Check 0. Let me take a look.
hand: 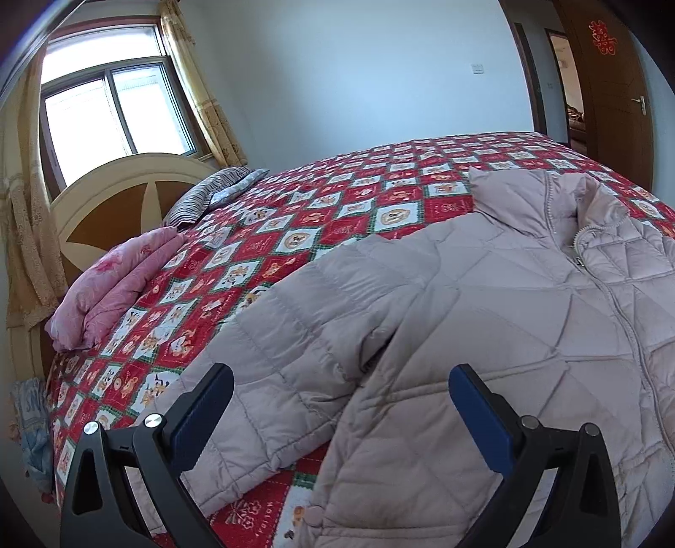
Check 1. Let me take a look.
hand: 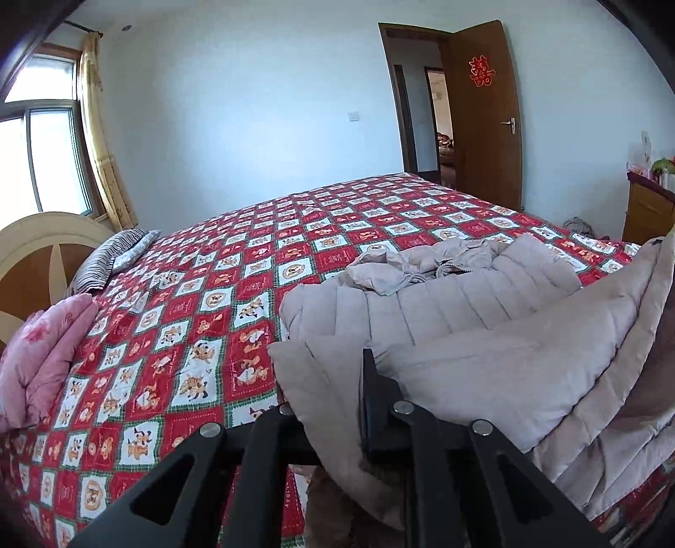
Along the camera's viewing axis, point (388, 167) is 87.8 inches out.
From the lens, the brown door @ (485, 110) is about 67.7 inches away.
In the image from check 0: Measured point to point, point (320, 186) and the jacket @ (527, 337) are 28.6 inches apart.
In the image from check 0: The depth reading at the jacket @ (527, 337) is 5.3 inches.
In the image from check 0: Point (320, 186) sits 29.4 inches from the camera.
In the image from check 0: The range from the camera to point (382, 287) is 8.6 inches.
